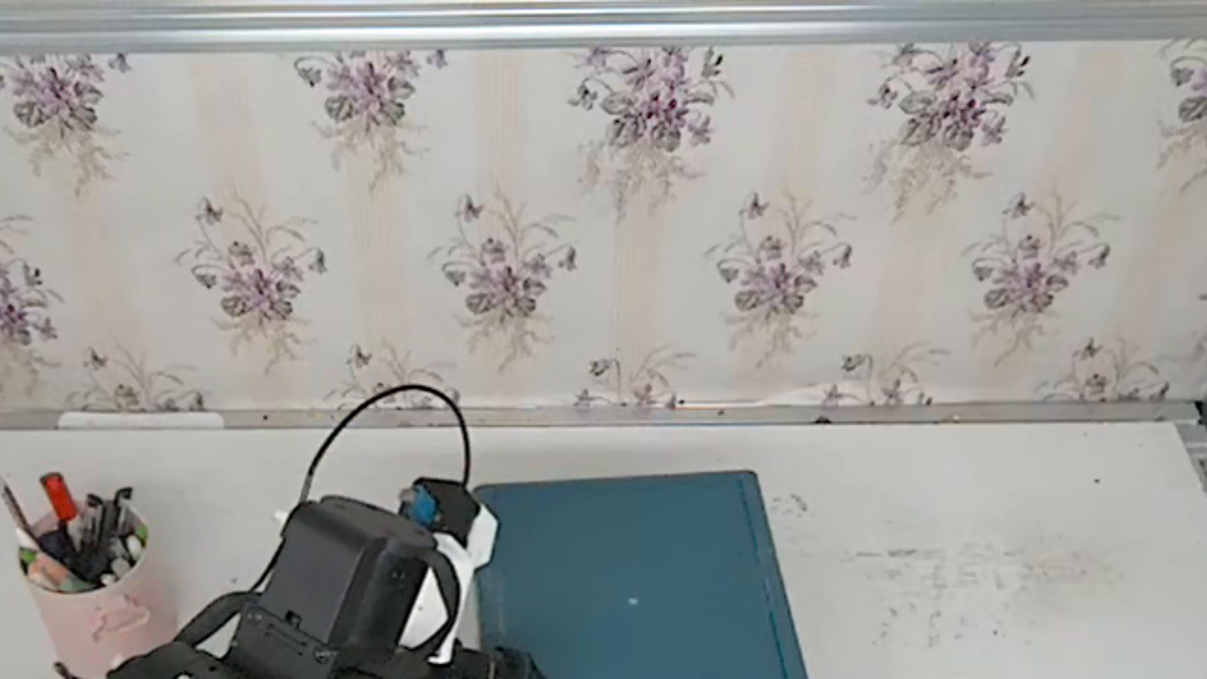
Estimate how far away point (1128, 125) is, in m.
1.069
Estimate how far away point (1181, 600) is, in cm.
112.3
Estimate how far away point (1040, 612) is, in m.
1.108
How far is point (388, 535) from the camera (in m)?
0.595
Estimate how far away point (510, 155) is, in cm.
108.5
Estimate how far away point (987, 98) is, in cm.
105.9
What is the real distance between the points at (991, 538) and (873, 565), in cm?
10.5
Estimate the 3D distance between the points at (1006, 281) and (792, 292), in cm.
18.5
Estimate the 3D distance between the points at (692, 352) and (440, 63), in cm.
35.5
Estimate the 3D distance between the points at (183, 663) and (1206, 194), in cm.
93.7
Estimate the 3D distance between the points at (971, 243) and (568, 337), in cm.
35.0
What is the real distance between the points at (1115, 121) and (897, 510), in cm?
34.9
